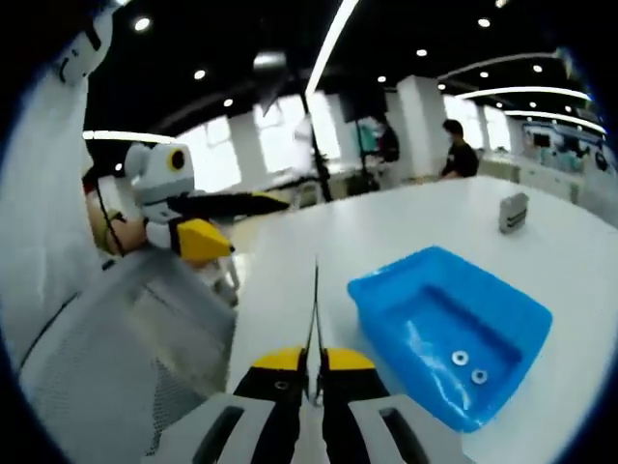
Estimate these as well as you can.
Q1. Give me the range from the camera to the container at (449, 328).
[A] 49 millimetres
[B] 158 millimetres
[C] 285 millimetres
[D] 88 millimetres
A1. [B] 158 millimetres

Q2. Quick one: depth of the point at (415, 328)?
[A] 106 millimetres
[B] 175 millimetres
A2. [B] 175 millimetres

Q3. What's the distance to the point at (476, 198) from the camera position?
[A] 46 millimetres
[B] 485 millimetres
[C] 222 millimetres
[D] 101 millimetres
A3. [B] 485 millimetres

